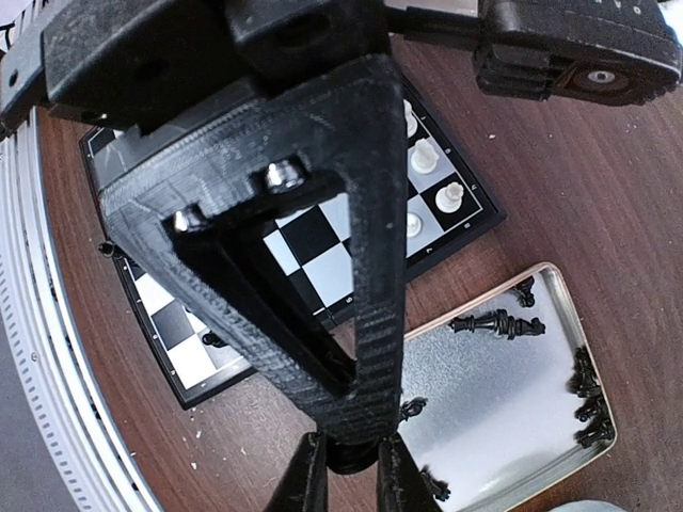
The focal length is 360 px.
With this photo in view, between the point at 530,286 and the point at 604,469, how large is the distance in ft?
0.619

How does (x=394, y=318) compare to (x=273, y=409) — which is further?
(x=273, y=409)

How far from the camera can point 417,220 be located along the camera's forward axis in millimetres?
238

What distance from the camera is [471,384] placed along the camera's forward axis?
0.241 meters

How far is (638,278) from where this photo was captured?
0.770ft

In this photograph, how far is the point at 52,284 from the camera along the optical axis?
29.4 centimetres

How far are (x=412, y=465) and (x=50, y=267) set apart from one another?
15.47 inches

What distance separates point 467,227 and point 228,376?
0.655 ft

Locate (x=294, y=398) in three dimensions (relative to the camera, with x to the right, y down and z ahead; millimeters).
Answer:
(-12, 32, 76)

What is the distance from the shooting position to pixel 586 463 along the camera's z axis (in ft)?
0.683

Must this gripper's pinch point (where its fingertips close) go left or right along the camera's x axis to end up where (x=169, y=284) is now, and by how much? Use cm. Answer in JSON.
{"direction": "left", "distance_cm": 3.7}

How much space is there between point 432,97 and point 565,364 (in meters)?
0.235

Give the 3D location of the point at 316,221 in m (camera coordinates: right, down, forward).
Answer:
(-0.021, -0.022, 0.250)

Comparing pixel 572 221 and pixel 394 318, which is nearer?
pixel 394 318

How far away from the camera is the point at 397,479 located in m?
0.066

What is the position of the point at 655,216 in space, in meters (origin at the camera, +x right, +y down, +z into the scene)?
(0.272, -0.033, 0.238)

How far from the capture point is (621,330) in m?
0.232

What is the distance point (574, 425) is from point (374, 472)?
165 mm

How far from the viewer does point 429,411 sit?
24.2 cm

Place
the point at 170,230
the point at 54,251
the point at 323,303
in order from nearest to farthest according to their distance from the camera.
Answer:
the point at 170,230
the point at 323,303
the point at 54,251

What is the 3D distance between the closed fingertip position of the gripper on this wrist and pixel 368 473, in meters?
0.188

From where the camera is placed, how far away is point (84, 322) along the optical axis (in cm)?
28.1

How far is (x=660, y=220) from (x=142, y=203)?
1.189ft

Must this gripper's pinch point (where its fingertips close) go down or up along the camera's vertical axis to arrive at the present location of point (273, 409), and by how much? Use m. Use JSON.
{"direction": "down", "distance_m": 0.064}

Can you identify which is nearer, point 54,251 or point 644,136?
point 644,136

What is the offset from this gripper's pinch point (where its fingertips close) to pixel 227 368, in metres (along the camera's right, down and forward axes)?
(-0.088, 0.029, 0.153)

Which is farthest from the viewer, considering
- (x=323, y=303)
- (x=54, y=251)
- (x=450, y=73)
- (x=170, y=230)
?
(x=54, y=251)
